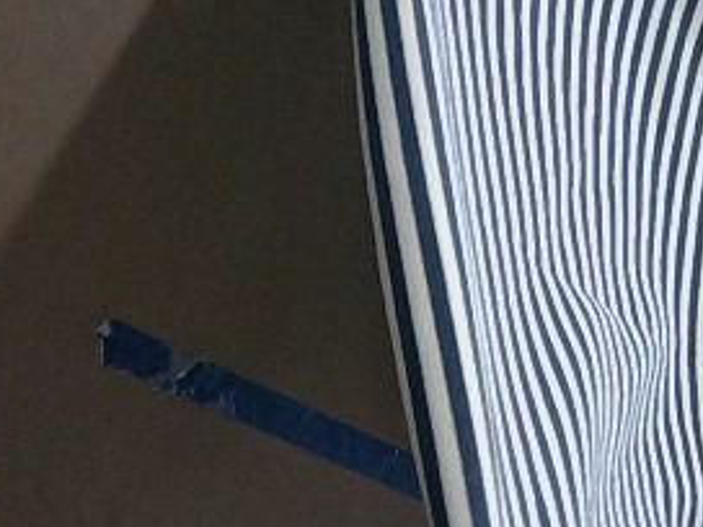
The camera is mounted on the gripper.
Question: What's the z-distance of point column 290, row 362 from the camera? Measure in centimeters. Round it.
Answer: Its depth is about 31cm.

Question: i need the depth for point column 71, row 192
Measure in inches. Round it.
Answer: 11in, roughly.

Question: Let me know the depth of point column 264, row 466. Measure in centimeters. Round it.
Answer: Estimated at 31cm.

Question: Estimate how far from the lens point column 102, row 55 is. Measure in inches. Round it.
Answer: Somewhere near 11in.

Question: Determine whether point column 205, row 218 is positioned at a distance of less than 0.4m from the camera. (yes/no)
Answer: Yes.

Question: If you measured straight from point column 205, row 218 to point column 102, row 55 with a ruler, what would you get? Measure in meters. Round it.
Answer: Roughly 0.05m.

